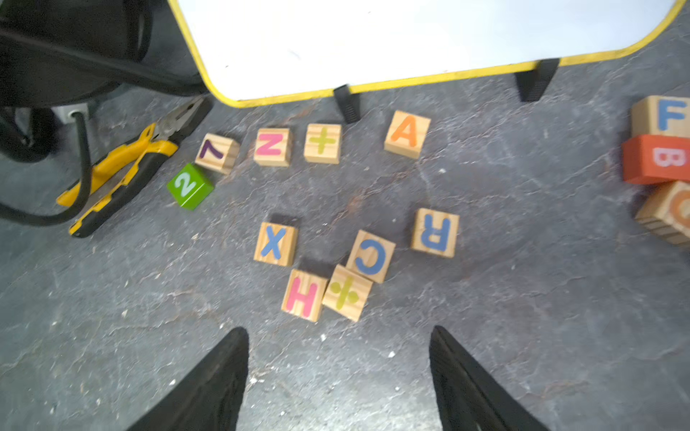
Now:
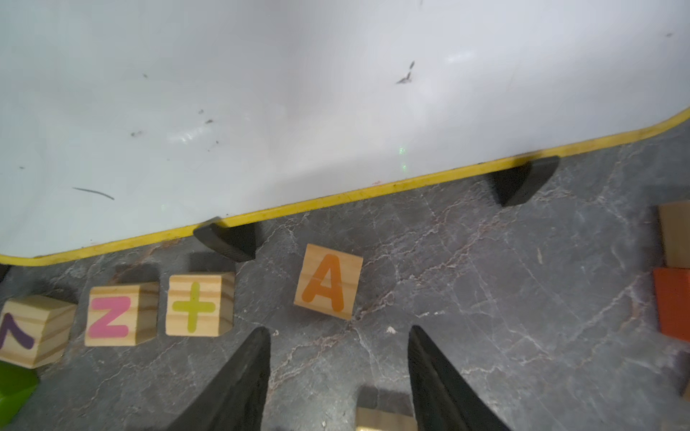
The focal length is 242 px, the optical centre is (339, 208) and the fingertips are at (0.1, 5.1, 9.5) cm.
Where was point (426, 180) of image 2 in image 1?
[476, 72]
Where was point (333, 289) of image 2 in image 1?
[410, 134]
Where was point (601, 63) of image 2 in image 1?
out of view
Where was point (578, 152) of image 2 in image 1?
[573, 63]
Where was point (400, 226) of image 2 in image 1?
[453, 112]
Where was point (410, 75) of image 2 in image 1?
out of view
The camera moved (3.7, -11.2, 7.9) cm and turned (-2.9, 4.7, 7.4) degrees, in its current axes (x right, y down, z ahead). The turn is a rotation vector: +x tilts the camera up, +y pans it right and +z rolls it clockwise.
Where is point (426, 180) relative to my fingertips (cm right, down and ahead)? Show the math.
In image 1: (476, 72)
Lens distortion: small, but non-square pixels can throw off triangulation
Depth ≈ 11.8 cm
Right of the camera = (x − centre x) × depth / focal length = (426 − 339) × 11.8 / 242 = 4.2 cm
Down from the camera = (y − centre y) × depth / focal length = (180 − 208) × 11.8 / 242 = -1.4 cm
From the fingertips = (right, down, depth) − fingertips = (4.2, -1.4, 11.8) − (0.1, 5.1, 9.5) = (4.1, -6.5, 2.3) cm
Between the fingers? no
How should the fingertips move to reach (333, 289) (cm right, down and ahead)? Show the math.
In image 1: (410, 134)
Lens distortion: small
Without the rotation = (410, 134) rotated by (2.9, -4.7, -7.4) degrees = (379, 115)
Disparity in y = 115 − 289 = -174 px
Pixels from centre = 115 − 208 = -93 px
Depth = (focal length × move down − pixels from centre × move ahead) / disparity = (242 × (-11.2) − (-93) × 7.9) / (-174) = (-2710.4 − (-734.7)) / (-174) = -1975.7 / (-174) = 11.4 cm
Right of the camera ≈ -0.3 cm
Down from the camera ≈ 3.6 cm
From the fingertips = (right, down, depth) − fingertips = (-0.3, 3.6, 11.4) − (0.1, 5.1, 9.5) = (-0.4, -1.5, 1.9) cm
Between the fingers? no
